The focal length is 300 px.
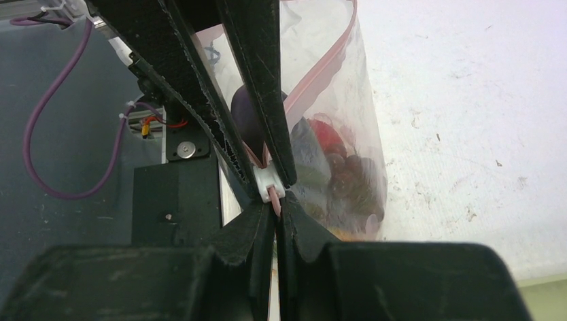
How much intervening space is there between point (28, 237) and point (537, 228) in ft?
2.416

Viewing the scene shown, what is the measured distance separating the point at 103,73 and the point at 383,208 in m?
0.547

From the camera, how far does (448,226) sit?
41.0cm

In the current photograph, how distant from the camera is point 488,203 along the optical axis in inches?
16.54

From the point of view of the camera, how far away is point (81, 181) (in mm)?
467

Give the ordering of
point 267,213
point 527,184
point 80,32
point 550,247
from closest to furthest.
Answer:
1. point 267,213
2. point 550,247
3. point 527,184
4. point 80,32

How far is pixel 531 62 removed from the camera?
19.90 inches

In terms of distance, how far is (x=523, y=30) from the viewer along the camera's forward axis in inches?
20.95

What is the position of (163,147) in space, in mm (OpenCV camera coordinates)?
(-195, -20, 477)

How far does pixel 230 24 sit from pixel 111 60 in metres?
0.593

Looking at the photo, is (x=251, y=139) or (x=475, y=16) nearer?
(x=251, y=139)

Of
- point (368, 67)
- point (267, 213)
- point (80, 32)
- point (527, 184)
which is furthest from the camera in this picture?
point (80, 32)

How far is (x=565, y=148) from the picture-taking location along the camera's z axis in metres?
0.445

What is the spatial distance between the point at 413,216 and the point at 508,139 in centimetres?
20.4

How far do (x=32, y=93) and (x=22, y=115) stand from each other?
0.160ft

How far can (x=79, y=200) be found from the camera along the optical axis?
45.5 centimetres

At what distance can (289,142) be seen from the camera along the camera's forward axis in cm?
11.0

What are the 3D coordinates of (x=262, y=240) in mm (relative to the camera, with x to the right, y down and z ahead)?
(-7, 25, 91)

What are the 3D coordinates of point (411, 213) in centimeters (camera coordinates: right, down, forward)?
(18.3, 7.5, 42.1)

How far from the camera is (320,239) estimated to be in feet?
0.274

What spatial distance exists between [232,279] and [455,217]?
44.7 cm

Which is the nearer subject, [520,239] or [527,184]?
[520,239]

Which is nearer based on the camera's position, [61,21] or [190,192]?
[190,192]
